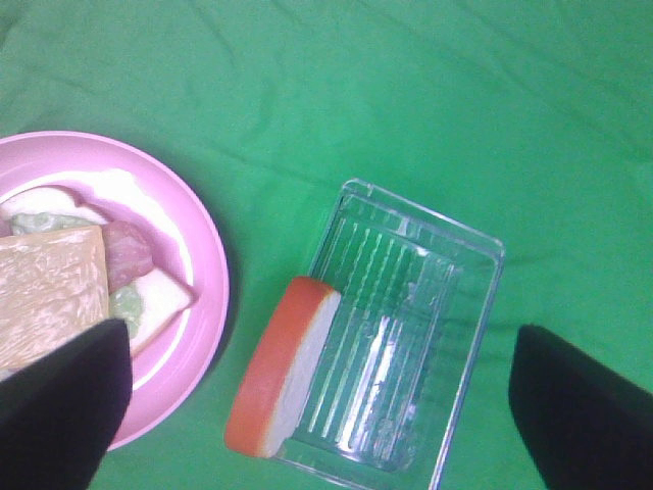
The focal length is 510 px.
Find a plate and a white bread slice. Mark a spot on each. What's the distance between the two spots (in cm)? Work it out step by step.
Plate: pixel (112, 176), depth ≈ 36.0 cm
White bread slice: pixel (272, 392), depth ≈ 25.2 cm
Offset in the image plane ≈ 17.0 cm
Depth offset = 36.0 − 25.2 = 10.8 cm
Distance = √(offset in the image plane² + depth offset²) = √(17.0² + 10.8²) = 20.1 cm
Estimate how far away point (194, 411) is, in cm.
36.0
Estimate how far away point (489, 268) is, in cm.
37.8
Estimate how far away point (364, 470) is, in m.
0.381
